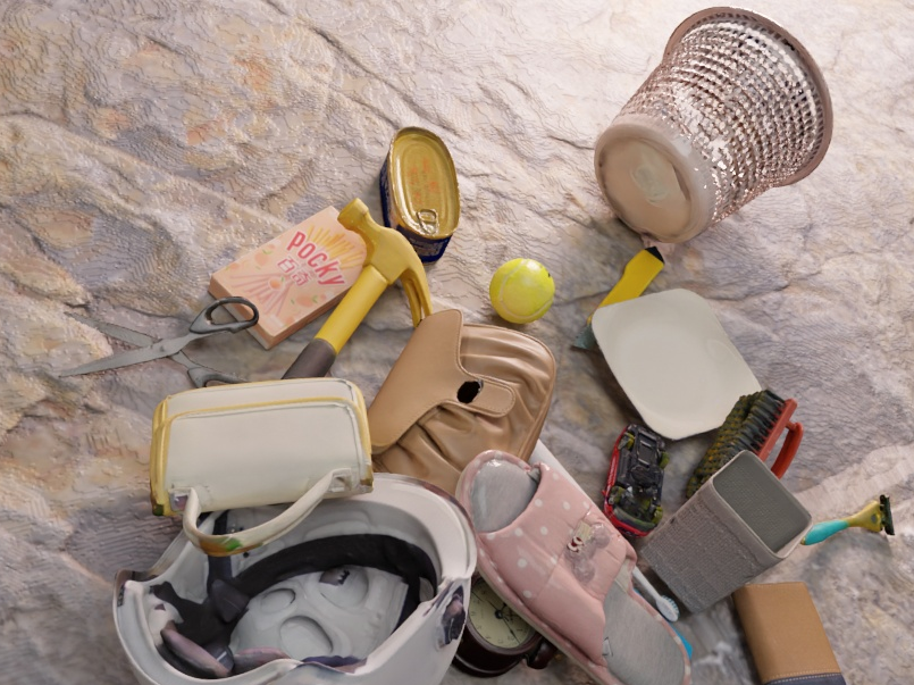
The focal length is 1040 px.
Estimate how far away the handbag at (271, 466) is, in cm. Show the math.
Edge pixels: (149, 468), (373, 468)
Real size across the line of sight ≈ 16.5 cm
Size in pixels = 373 - 149 = 224 px
Distance = focal length · real size / size in pixels = 1040 · 16.5 / 224 = 76.6 cm
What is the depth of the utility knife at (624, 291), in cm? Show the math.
Edge pixels: (658, 247), (578, 349)
Real size across the line of sight ≈ 13.8 cm
Size in pixels = √((658 - 578)² + (349 - 247)²) = 130 px
Distance = focal length · real size / size in pixels = 1040 · 13.8 / 130 = 110.4 cm
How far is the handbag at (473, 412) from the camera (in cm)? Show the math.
Edge pixels: (500, 326), (443, 491)
Real size across the line of sight ≈ 15.2 cm
Size in pixels = √((500 - 443)² + (491 - 326)²) = 175 px
Distance = focal length · real size / size in pixels = 1040 · 15.2 / 175 = 90.3 cm
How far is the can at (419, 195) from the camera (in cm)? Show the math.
Edge pixels: (415, 126), (425, 264)
Real size across the line of sight ≈ 14.2 cm
Size in pixels = √((425 - 415)² + (264 - 126)²) = 138 px
Distance = focal length · real size / size in pixels = 1040 · 14.2 / 138 = 107.0 cm
